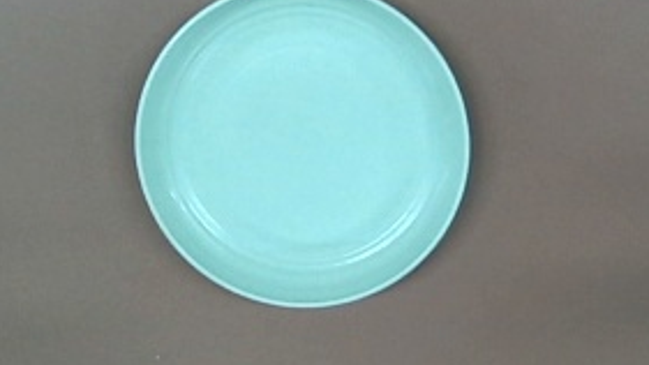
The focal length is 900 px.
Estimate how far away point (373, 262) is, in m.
0.56
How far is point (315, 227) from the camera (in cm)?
56.4
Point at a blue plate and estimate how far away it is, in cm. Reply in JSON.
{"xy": [299, 132], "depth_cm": 55.0}
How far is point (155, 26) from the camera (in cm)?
54.1
